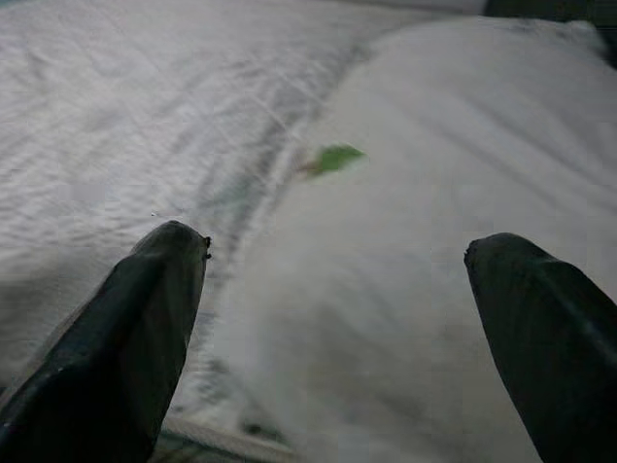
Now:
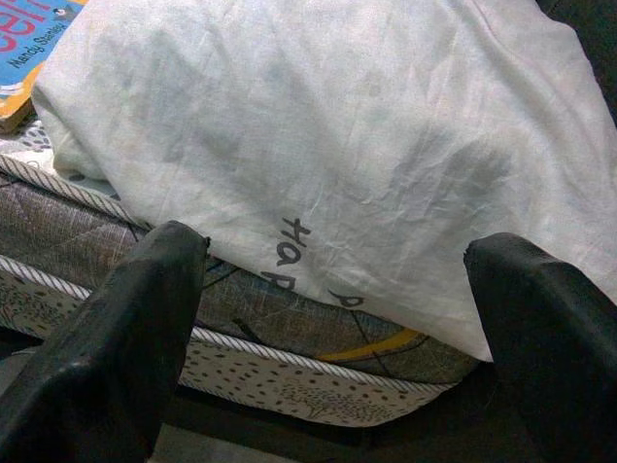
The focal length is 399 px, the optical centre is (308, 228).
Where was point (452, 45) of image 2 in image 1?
out of view
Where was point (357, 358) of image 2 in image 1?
out of view
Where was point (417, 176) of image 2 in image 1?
out of view
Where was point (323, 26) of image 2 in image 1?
hidden
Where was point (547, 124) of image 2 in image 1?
out of view
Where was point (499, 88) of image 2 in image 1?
out of view
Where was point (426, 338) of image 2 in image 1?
out of view
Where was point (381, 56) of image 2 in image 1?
hidden
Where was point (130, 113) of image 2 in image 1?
[309, 377]
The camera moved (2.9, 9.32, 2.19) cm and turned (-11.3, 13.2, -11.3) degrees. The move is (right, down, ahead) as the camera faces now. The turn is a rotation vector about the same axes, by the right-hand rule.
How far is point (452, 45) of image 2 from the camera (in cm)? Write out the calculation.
In image 1: out of view, so can't triangulate
Depth ≈ 19.9 cm
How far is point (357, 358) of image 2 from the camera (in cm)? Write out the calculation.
In image 1: out of view, so can't triangulate
Depth ≈ 28.6 cm
